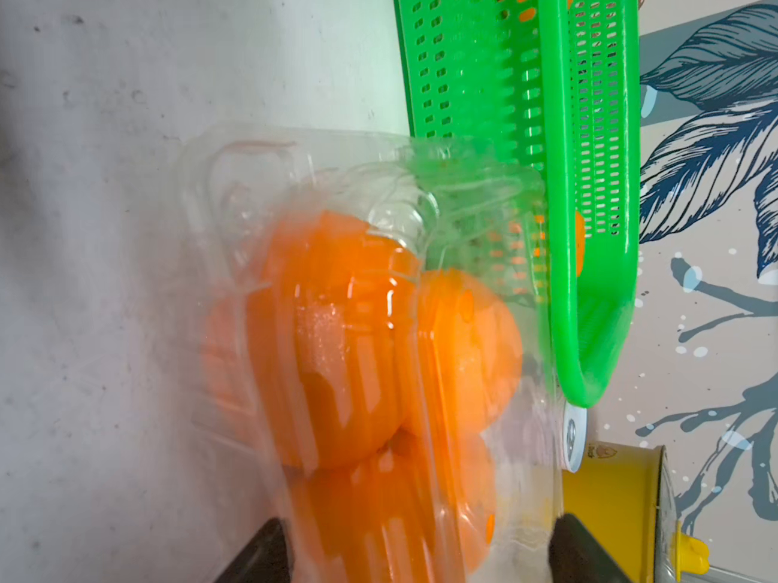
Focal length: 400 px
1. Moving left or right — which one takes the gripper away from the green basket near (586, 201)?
left
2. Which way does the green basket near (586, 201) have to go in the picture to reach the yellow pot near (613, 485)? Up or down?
down
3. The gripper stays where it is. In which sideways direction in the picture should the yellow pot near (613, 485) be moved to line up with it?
left
